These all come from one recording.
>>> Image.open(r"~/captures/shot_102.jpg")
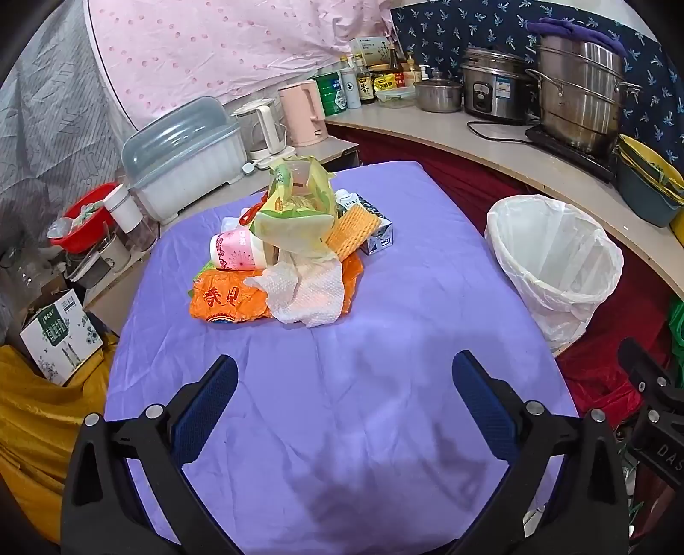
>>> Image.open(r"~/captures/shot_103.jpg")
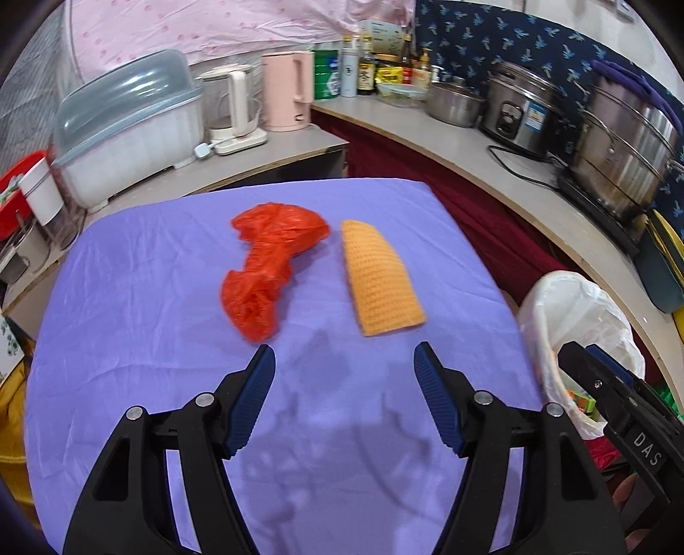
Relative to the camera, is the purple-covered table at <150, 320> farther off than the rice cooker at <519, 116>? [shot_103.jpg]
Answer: no
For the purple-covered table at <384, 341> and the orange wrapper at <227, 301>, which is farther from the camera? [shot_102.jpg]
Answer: the orange wrapper
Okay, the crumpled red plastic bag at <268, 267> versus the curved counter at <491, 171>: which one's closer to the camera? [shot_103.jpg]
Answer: the crumpled red plastic bag
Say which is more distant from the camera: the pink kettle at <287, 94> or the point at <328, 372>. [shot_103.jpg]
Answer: the pink kettle at <287, 94>
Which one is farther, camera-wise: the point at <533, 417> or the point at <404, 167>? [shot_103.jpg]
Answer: the point at <404, 167>
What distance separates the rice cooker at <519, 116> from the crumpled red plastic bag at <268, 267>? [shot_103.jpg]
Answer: ~28.8 inches
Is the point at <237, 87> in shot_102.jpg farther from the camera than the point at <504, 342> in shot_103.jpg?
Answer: yes
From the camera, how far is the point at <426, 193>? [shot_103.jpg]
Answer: ~16.6 inches
